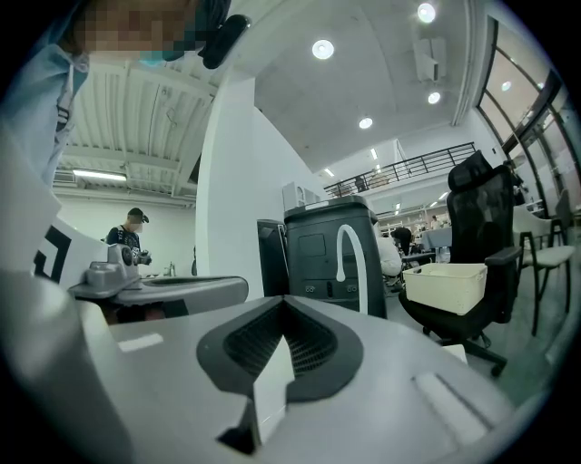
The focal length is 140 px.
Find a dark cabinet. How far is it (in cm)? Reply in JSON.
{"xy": [331, 244], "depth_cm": 69.3}
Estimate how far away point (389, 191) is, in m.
4.245
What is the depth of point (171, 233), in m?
2.867
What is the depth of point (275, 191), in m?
2.059
